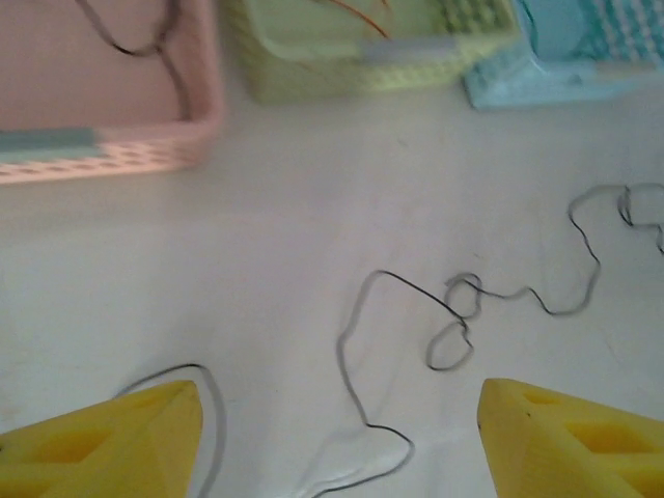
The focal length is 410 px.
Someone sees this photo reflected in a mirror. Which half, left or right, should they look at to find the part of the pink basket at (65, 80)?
right
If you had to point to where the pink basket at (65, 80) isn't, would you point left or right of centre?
right
